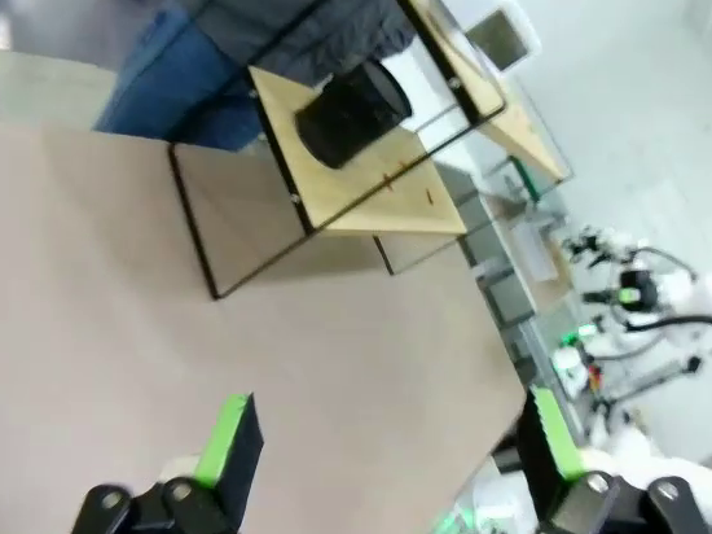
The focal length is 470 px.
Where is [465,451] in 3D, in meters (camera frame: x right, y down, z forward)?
(0.189, 0.321, 0.760)

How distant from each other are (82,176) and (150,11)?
7.140ft

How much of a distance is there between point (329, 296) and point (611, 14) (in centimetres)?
281.7

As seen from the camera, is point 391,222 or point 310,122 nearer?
point 310,122

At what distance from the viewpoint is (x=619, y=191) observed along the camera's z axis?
2.827 metres

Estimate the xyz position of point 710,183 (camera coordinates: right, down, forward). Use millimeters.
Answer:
(2382, -563, 2494)

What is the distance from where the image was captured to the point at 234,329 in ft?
1.676

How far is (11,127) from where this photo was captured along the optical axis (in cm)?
37.4

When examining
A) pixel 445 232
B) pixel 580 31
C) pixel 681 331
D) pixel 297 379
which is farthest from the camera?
pixel 580 31

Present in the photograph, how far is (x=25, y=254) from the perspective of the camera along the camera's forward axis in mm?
348

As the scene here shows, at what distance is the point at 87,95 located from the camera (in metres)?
1.538

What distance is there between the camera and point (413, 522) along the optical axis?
1.891 ft

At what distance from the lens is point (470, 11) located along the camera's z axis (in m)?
0.368

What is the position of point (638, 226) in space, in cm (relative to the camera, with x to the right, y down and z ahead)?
(190.8, -27.5, 277.0)

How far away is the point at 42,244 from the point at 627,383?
9.714ft

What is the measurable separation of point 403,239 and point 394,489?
1.647 feet

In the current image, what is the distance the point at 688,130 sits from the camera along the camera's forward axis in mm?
2546

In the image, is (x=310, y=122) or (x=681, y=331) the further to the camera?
(x=681, y=331)

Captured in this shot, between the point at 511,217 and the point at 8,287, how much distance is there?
2.180 m

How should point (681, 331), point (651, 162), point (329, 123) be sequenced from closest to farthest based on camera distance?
point (329, 123) → point (681, 331) → point (651, 162)

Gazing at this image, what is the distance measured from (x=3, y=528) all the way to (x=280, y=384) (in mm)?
343

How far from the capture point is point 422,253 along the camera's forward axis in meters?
0.981

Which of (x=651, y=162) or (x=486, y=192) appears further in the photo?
(x=651, y=162)
